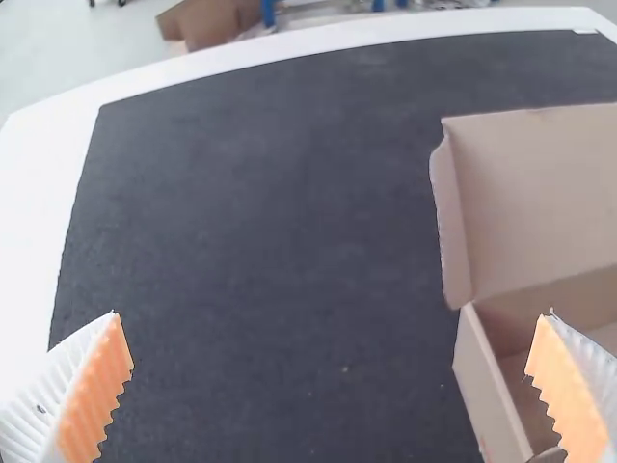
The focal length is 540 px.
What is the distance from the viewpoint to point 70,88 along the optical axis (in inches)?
108.74

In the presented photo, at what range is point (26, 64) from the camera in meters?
3.320

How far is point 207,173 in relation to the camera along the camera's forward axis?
2.074 ft

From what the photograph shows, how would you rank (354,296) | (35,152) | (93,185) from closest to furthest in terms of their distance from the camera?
(354,296), (93,185), (35,152)

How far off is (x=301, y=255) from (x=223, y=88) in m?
0.403

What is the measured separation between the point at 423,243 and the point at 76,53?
3589 mm

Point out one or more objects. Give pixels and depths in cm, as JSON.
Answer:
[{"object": "cardboard box", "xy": [511, 223], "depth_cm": 35.0}]

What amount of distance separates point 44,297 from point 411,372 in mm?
395

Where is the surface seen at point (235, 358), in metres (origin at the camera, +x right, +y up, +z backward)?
(-0.082, -0.100, -0.438)

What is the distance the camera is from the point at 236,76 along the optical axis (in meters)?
0.822

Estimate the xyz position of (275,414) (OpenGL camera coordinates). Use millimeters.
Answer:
(-45, -136, -397)

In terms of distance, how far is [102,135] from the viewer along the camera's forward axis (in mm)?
740

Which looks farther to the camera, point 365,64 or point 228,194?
point 365,64

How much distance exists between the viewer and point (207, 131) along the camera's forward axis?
70.3cm

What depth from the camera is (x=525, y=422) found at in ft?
1.196

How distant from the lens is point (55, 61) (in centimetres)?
318.5

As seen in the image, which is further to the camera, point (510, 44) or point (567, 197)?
point (510, 44)

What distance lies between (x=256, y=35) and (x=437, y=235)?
248.2 centimetres
